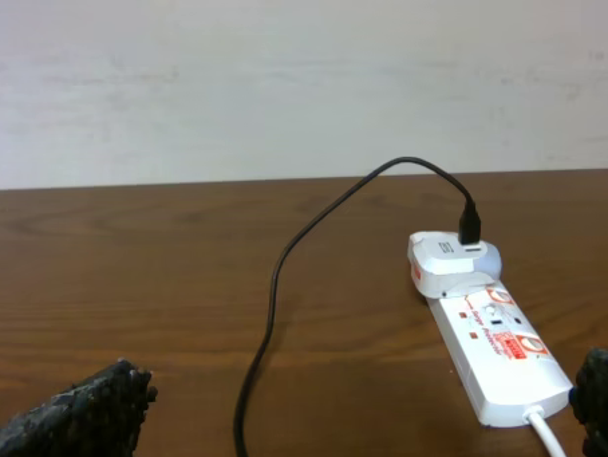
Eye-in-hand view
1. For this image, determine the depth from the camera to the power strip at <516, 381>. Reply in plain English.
In camera coordinates, the power strip at <516, 381> has a depth of 27.8 cm.
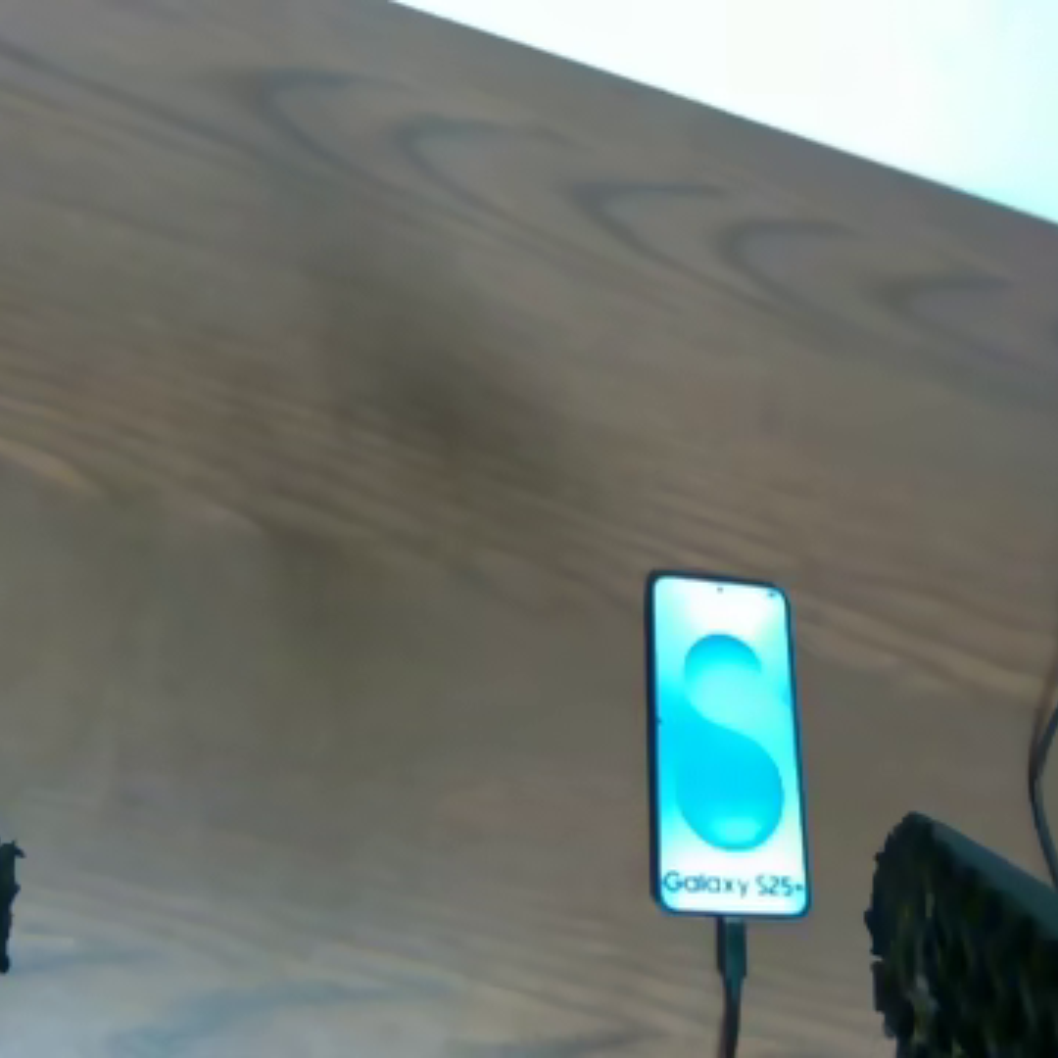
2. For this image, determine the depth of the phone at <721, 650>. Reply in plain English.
In camera coordinates, the phone at <721, 650> has a depth of 47.1 cm.
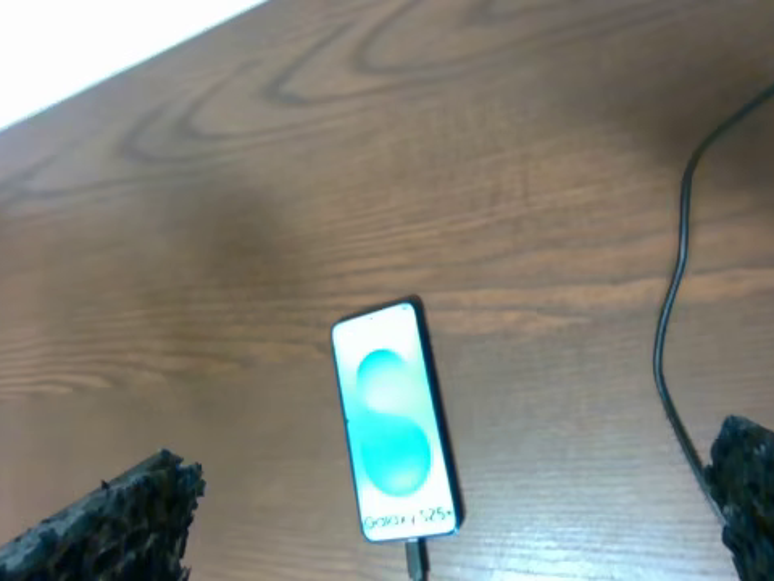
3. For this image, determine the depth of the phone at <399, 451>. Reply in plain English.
In camera coordinates, the phone at <399, 451> has a depth of 36.2 cm.
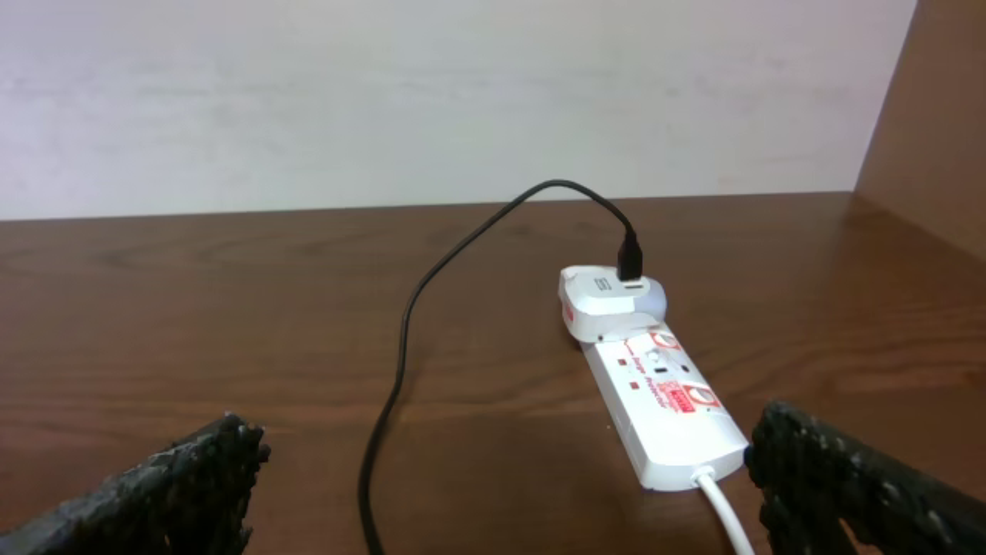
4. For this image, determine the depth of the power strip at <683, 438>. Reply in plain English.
In camera coordinates, the power strip at <683, 438> has a depth of 27.8 cm.
